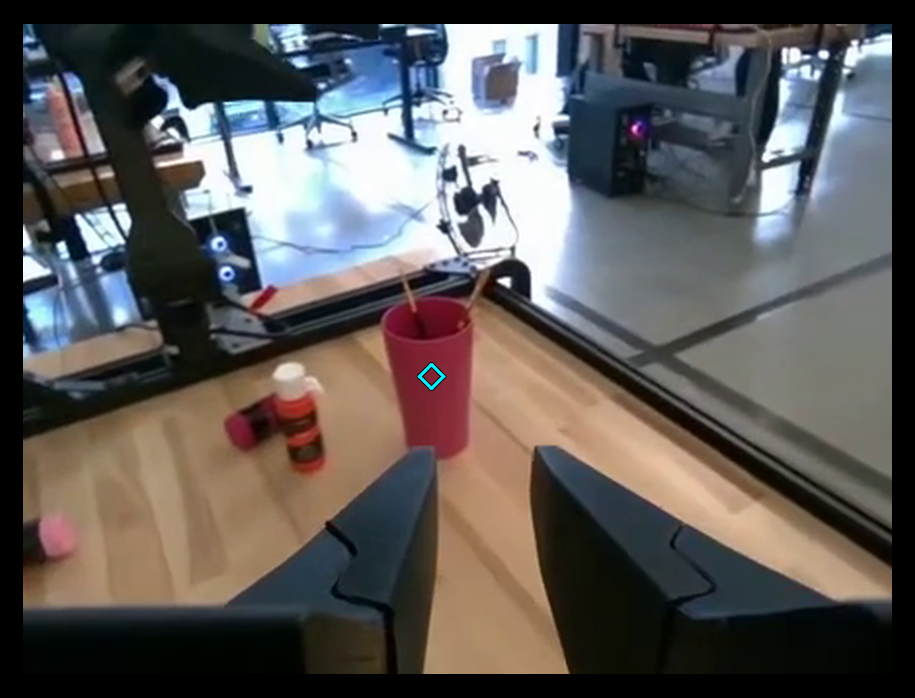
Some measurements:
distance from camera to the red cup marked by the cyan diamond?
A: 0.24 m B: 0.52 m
B
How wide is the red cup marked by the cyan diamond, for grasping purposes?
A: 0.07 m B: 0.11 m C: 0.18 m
A
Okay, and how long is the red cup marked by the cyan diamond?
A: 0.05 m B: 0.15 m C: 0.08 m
B
